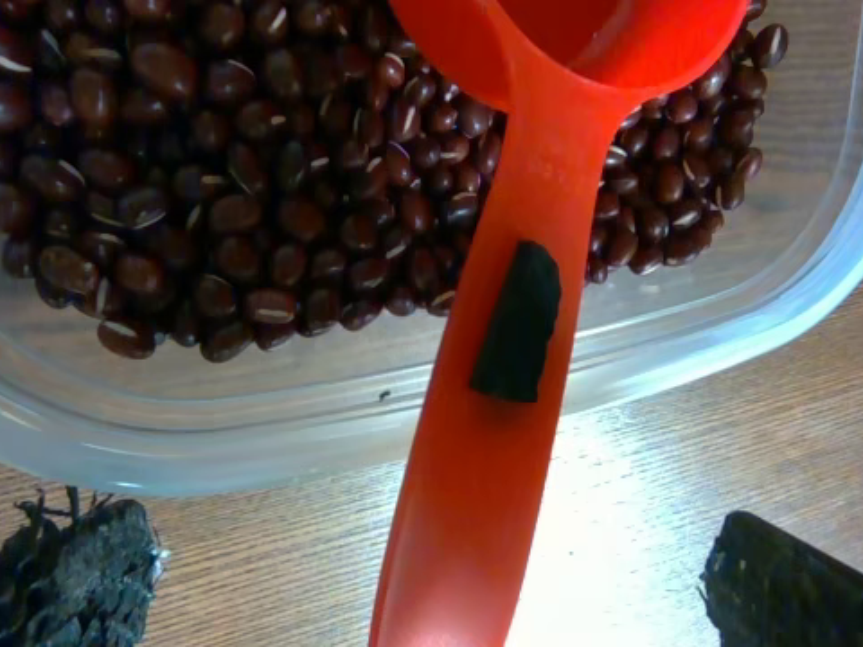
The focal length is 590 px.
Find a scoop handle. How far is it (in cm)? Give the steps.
Position in the image: (482, 446)
Opposite edges: (437, 355), (562, 386)
Size in the image = sqrt((562 - 437)**2 + (386 - 355)**2) = 129 px
Actual size ~ 1.6 cm
Distance from the camera = focal length * actual size / size in the image = 590 * 1.6 / 129 = 7.3 cm
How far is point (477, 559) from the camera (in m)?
0.070
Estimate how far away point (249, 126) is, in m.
0.084
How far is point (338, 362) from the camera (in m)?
0.146
